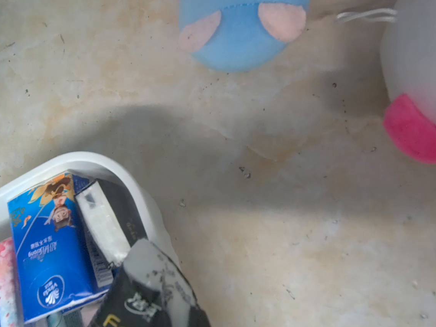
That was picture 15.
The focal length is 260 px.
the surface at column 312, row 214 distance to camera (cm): 19.4
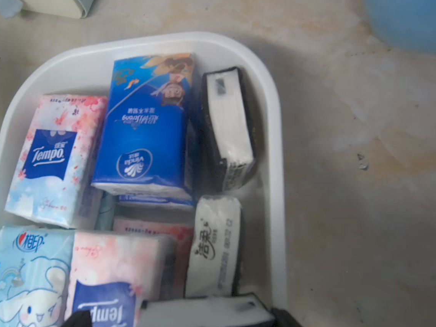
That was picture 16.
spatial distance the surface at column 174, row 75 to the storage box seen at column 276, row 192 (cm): 7.8
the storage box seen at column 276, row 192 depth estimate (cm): 11.5
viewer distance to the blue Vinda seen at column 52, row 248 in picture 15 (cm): 13.6
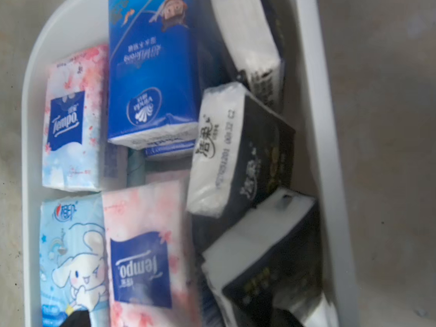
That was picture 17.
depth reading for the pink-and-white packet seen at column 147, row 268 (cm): 10.3
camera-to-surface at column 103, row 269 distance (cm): 11.4
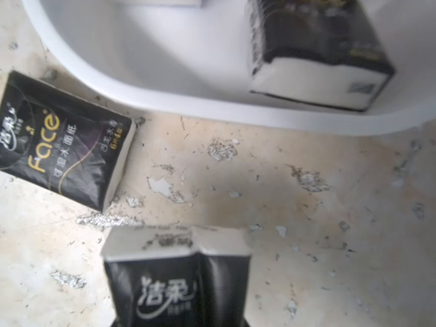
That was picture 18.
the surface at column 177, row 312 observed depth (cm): 6.5
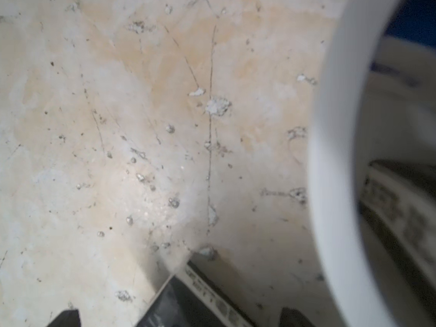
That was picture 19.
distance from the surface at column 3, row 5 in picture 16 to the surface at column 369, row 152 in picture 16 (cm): 32.4
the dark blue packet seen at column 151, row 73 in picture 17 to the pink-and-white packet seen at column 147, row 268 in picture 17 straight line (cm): 7.9
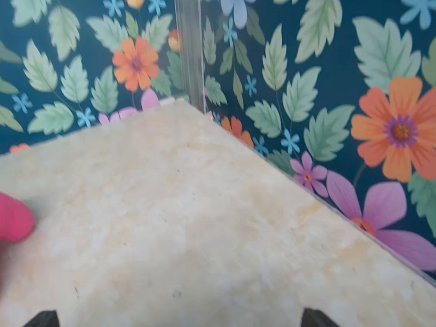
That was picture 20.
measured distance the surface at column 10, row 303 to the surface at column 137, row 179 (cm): 17.6
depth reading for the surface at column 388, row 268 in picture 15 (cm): 18.6
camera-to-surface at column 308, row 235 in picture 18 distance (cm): 16.1
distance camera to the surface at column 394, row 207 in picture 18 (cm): 16.9
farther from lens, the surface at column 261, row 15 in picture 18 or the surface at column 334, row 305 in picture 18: surface at column 334, row 305 in picture 18
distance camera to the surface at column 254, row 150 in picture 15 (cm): 20.5
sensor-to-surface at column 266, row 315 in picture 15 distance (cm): 18.3
